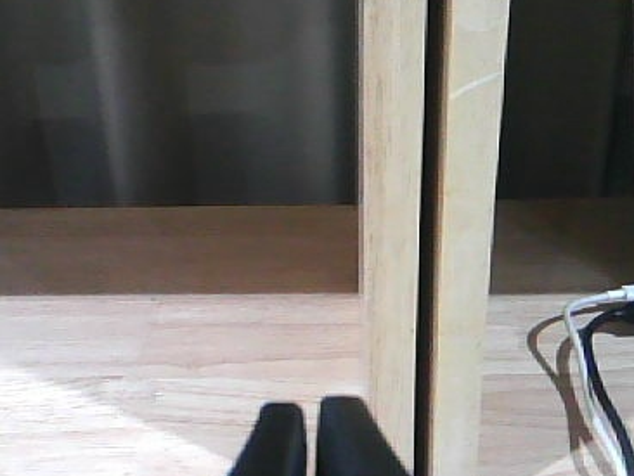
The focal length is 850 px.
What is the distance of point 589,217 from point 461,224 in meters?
0.321

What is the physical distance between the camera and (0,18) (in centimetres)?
62.1

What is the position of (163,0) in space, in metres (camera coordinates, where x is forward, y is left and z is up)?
(0.619, 0.110, 0.170)

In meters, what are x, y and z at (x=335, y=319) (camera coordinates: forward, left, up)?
(0.458, -0.010, -0.044)

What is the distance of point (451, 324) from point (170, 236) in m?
0.302

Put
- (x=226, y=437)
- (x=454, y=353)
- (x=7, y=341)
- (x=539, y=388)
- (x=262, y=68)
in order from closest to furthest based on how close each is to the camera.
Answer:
(x=454, y=353), (x=226, y=437), (x=539, y=388), (x=7, y=341), (x=262, y=68)

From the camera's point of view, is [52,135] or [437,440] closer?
[437,440]

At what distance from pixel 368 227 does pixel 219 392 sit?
15.7cm

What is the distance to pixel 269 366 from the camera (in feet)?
1.374

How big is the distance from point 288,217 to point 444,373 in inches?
11.66

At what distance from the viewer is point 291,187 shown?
2.223ft

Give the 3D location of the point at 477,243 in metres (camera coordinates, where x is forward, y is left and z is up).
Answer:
(0.279, -0.052, -0.002)

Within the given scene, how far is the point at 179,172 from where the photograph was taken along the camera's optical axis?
67.5 cm

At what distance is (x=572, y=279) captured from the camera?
0.493m

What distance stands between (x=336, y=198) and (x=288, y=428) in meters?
0.574

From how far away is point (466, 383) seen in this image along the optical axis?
30.4cm

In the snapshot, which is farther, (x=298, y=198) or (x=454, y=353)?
(x=298, y=198)

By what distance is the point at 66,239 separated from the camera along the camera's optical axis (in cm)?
55.5

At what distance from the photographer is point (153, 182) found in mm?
676

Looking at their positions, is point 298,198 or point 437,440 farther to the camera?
point 298,198

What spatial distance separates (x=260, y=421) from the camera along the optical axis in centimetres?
11.0

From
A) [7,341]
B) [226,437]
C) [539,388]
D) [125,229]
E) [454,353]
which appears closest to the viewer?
[454,353]

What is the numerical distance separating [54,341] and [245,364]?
103 mm
